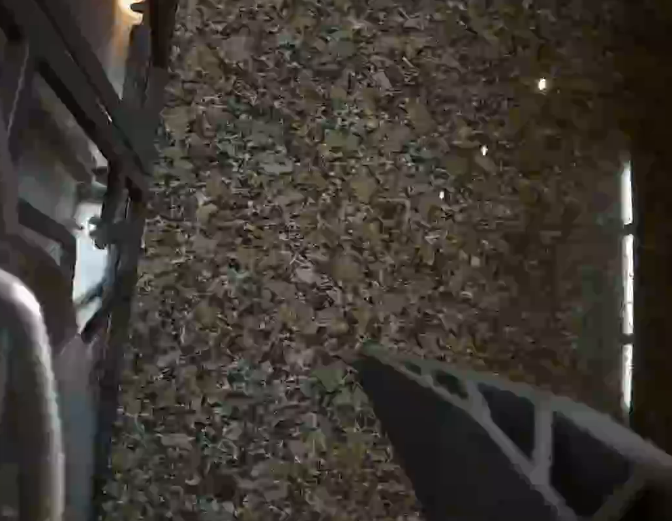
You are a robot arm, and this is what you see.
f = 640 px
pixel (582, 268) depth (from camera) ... 54.1 cm
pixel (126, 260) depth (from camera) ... 43.2 cm
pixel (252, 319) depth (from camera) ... 51.3 cm
